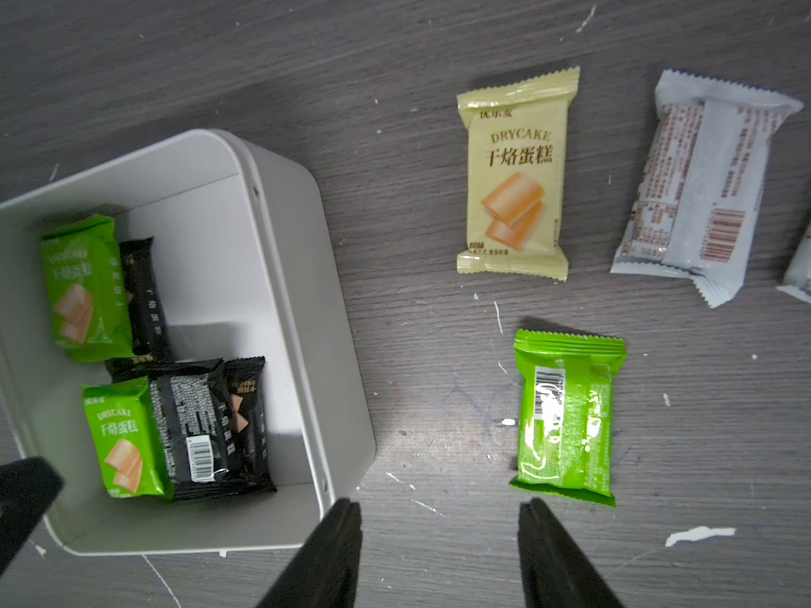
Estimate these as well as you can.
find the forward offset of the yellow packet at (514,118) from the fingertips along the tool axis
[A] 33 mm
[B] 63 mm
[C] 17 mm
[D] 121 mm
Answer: [D] 121 mm
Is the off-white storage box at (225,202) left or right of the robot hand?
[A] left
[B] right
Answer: [A] left
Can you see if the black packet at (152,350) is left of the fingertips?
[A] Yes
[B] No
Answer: [A] Yes
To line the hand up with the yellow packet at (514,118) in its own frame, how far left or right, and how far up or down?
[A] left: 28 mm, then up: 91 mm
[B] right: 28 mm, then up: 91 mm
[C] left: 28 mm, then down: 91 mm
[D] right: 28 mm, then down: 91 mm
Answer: [B] right: 28 mm, then up: 91 mm
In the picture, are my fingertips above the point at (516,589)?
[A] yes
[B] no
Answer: [A] yes
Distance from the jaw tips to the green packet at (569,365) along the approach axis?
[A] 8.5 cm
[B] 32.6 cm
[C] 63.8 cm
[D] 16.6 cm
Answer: [A] 8.5 cm
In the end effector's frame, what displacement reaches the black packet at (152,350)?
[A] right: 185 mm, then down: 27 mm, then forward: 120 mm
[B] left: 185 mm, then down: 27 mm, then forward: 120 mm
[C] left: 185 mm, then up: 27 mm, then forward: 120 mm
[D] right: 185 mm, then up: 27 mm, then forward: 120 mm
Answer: [B] left: 185 mm, then down: 27 mm, then forward: 120 mm
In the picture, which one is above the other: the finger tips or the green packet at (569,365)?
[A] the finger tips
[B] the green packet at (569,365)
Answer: [B] the green packet at (569,365)
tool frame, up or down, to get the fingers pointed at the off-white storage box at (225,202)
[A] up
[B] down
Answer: [A] up
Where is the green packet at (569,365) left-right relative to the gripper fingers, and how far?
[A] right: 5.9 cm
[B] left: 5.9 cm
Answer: [A] right: 5.9 cm
